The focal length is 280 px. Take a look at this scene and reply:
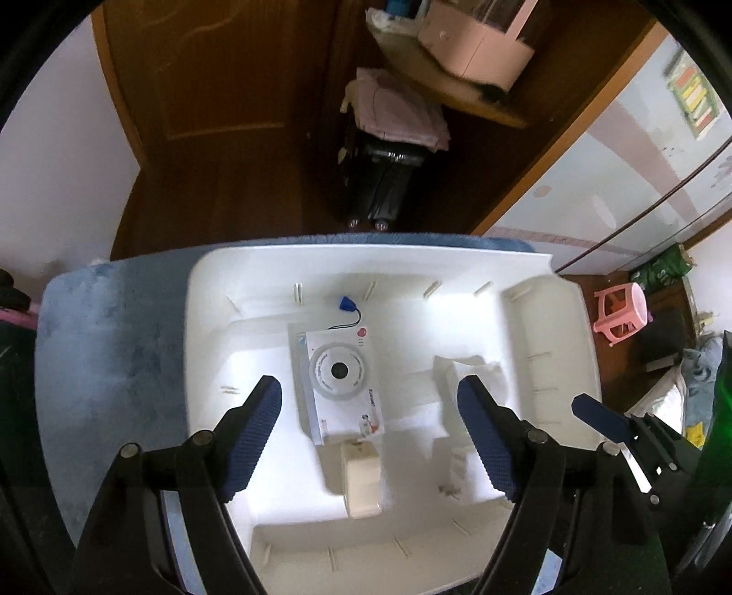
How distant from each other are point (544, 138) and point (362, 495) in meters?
0.646

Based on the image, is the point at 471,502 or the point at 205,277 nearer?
the point at 205,277

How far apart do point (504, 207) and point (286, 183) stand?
2.779 ft

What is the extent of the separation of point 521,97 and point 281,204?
2.965 feet

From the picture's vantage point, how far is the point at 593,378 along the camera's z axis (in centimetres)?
19.5

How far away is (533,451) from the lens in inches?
2.51

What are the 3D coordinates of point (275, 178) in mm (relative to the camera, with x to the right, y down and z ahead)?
(-377, -530, 1048)

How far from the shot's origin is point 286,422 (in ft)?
0.692

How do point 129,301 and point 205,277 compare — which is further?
point 129,301

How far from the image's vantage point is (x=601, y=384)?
1155 millimetres

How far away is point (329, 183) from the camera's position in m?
1.102

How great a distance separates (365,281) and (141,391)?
22.7 cm

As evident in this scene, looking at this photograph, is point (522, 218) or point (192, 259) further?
point (522, 218)

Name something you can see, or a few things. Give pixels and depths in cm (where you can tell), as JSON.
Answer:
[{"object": "blue-tipped cord", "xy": [347, 305]}, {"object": "small cream block", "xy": [361, 481], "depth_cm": 17.6}, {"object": "white moulded plastic tray", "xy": [214, 293]}]

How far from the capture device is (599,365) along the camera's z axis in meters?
1.193

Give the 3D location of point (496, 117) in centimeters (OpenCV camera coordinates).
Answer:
(26.5, -38.3, 43.7)

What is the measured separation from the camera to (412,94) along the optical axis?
697 mm

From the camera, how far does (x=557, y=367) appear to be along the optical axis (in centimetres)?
23.8
